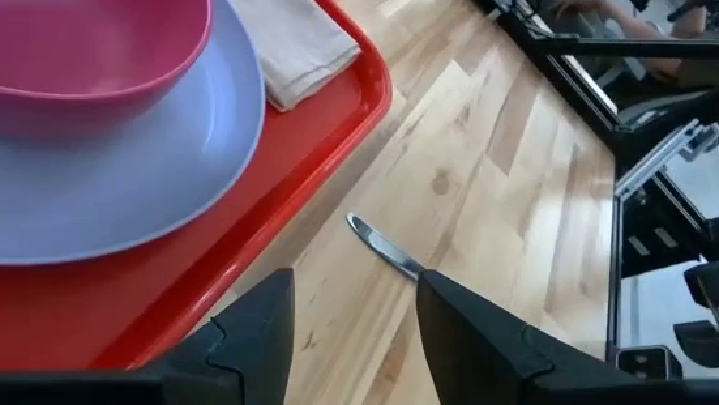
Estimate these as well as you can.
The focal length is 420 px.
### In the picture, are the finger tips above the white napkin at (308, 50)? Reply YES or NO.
NO.

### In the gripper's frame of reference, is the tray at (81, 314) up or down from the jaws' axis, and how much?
5.7 cm down.

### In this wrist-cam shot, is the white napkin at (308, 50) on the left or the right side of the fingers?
Left.

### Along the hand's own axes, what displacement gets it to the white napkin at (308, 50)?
2.4 cm to the left, 6.7 cm up, 29.4 cm forward.

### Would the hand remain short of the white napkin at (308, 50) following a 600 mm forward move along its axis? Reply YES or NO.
NO.

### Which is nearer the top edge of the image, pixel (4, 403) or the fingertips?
The fingertips.

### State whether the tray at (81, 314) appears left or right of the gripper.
Left.

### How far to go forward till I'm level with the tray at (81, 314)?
7.6 cm.

